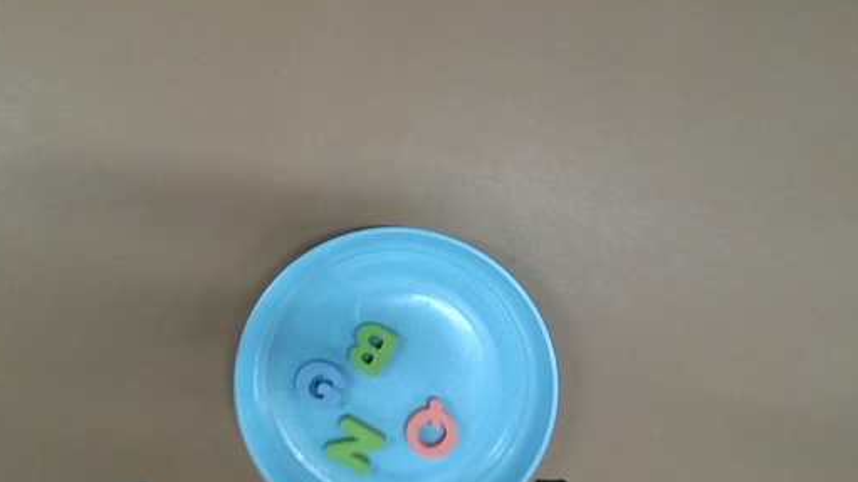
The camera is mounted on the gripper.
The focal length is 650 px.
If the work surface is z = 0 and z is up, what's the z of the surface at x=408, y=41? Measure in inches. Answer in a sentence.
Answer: Its height is 0.0in.
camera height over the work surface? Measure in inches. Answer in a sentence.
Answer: The camera is at 16.3in.
